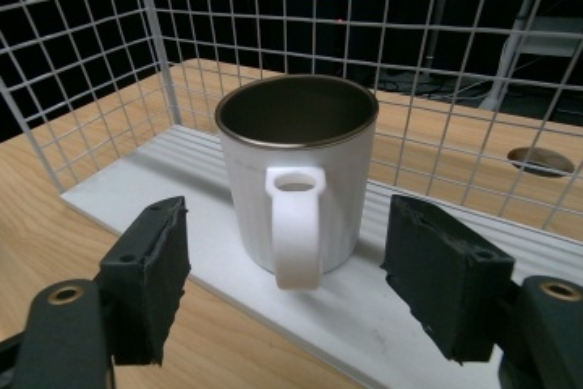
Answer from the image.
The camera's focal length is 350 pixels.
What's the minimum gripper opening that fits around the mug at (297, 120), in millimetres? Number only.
74
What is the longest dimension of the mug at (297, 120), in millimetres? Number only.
125
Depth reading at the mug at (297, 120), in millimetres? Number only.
233
